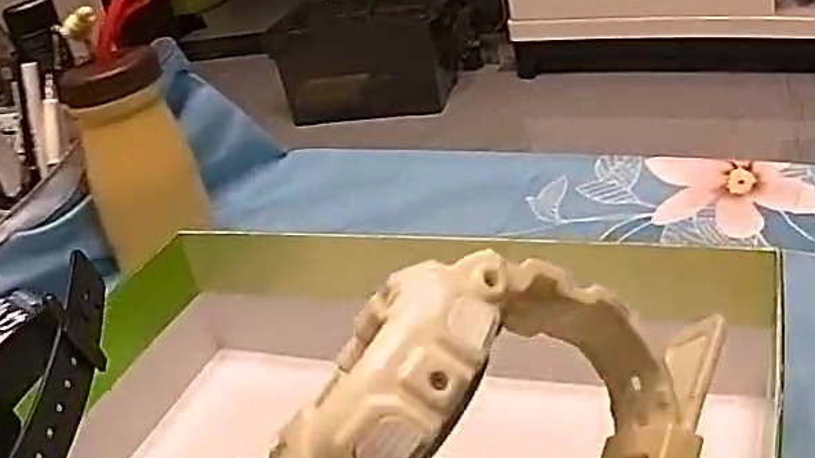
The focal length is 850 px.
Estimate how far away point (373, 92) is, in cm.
188.4
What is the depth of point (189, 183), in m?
0.514
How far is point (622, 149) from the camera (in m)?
1.531
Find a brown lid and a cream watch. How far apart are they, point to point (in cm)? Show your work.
Brown lid: pixel (128, 70), depth ≈ 46.6 cm
Cream watch: pixel (419, 350), depth ≈ 11.6 cm
Offset across the image ≈ 18.3 cm
Depth offset = 46.6 - 11.6 = 35.0 cm
Total distance = √(offset across the image² + depth offset²) = √(18.3² + 35.0²) = 39.5 cm
